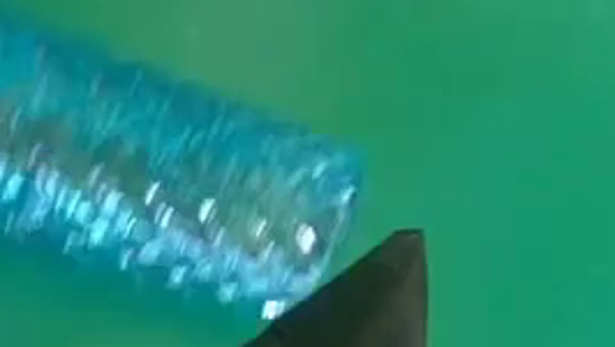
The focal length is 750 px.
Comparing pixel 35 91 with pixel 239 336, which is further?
pixel 239 336

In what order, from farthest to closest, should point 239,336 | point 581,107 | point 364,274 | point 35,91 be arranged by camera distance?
point 581,107, point 239,336, point 35,91, point 364,274

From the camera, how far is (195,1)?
267mm

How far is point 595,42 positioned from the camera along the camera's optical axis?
0.33 metres

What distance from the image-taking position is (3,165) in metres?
0.19

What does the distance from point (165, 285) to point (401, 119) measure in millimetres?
112

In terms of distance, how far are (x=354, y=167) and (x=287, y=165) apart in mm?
21

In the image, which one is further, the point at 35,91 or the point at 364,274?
the point at 35,91

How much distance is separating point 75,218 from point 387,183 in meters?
0.11

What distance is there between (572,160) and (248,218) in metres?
0.16

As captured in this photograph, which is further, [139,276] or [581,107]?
[581,107]

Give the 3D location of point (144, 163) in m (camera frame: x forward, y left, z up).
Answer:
(0.191, 0.037, 0.003)

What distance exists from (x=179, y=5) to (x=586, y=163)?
0.563ft

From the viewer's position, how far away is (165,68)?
0.842 feet

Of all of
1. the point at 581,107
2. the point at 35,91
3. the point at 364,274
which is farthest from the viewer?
the point at 581,107

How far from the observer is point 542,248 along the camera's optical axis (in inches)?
11.15

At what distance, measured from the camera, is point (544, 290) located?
27.8 cm

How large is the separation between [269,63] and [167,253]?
96 millimetres

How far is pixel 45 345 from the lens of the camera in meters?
0.22

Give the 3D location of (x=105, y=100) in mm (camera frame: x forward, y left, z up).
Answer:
(192, 46, 18)

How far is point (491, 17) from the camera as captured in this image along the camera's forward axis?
1.015 ft

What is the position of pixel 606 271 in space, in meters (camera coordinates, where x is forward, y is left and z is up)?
(0.290, -0.121, -0.041)

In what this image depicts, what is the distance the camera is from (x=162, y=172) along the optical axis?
192 mm
